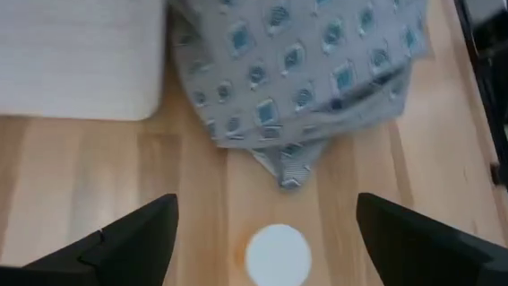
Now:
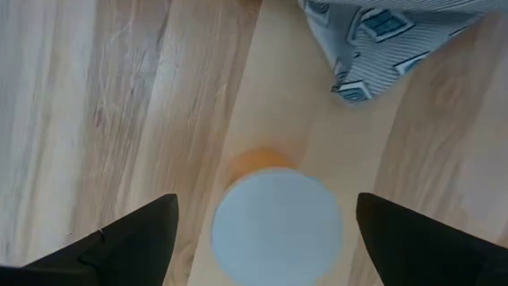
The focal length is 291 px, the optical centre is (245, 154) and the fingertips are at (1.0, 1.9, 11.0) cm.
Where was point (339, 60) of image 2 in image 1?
[276, 171]
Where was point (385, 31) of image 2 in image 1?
[293, 152]
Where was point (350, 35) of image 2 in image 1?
[278, 158]
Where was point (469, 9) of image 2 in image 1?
[323, 136]
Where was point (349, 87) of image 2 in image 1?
[287, 182]
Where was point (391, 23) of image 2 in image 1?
[294, 148]
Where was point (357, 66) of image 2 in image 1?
[287, 171]
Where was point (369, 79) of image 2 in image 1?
[295, 175]
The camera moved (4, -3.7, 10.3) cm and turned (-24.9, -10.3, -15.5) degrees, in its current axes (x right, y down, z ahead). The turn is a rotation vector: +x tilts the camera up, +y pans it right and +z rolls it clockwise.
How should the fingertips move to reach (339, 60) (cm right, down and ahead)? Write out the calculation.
Match in image 1: (276, 171)
Lens distortion: small
Without the rotation = (276, 171) rotated by (24.9, 10.3, 15.5) degrees = (347, 55)
Shift in x = 347 - 339 = 8 px, too small to triangulate
Depth: about 14.6 cm
Right of the camera = (x - centre x) * depth / focal length = (339 - 245) * 14.6 / 291 = 4.7 cm
Down from the camera = (y - centre y) * depth / focal length = (60 - 154) * 14.6 / 291 = -4.7 cm
From the fingertips = (right, down, depth) - fingertips = (4.7, -4.7, 14.6) - (1.0, 1.9, 11.0) = (3.7, -6.6, 3.6) cm
Between the fingers? no
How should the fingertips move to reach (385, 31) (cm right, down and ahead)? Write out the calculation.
Match in image 1: (293, 152)
Lens distortion: small, but the shift is too small to rely on once the turn is undone
Depth: about 13.2 cm
Right of the camera = (x - centre x) * depth / focal length = (385 - 245) * 13.2 / 291 = 6.4 cm
Down from the camera = (y - centre y) * depth / focal length = (31 - 154) * 13.2 / 291 = -5.6 cm
From the fingertips = (right, down, depth) - fingertips = (6.4, -5.6, 13.2) - (1.0, 1.9, 11.0) = (5.4, -7.5, 2.2) cm
Between the fingers? no
